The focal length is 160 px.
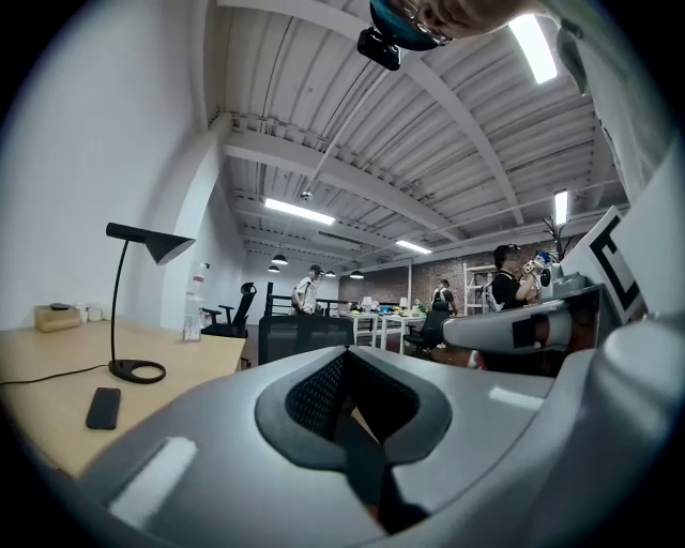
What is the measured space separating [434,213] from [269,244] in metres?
4.69

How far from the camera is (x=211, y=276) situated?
2625mm

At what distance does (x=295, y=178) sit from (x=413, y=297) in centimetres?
470.0

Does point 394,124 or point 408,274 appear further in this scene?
point 408,274

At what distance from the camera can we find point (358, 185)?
2.17m

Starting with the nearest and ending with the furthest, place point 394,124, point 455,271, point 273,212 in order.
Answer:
point 394,124 → point 273,212 → point 455,271

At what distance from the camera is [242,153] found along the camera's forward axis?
1.51 metres

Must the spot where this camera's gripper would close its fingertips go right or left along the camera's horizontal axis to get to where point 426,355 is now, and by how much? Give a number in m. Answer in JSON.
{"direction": "right", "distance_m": 1.503}

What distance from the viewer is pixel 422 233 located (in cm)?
394.1

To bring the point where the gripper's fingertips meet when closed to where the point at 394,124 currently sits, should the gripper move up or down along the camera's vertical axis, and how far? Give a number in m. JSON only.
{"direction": "up", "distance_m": 1.749}

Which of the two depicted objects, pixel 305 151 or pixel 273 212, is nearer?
pixel 305 151

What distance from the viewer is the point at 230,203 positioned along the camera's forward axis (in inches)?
110.29

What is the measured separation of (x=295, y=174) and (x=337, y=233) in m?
2.01

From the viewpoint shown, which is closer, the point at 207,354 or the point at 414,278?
the point at 207,354

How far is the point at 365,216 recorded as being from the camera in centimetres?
373.1

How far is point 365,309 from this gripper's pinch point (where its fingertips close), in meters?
3.53

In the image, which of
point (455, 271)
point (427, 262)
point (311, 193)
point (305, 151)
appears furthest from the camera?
point (427, 262)

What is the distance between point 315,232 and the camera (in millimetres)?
4354

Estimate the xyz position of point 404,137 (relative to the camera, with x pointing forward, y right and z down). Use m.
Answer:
(1.626, 0.774, -1.653)

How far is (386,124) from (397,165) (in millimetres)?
706

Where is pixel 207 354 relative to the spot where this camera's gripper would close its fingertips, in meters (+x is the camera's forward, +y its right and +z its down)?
(0.498, -0.686, 0.380)

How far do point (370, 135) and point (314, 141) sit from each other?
0.75 metres

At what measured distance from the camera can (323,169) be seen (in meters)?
1.93

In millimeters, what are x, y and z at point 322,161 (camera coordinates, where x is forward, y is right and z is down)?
(1698, -235, -1275)

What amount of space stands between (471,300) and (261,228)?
6.26 m

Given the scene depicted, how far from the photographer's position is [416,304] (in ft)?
11.07

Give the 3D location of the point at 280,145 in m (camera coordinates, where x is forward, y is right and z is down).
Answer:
(1.664, -0.775, -1.558)
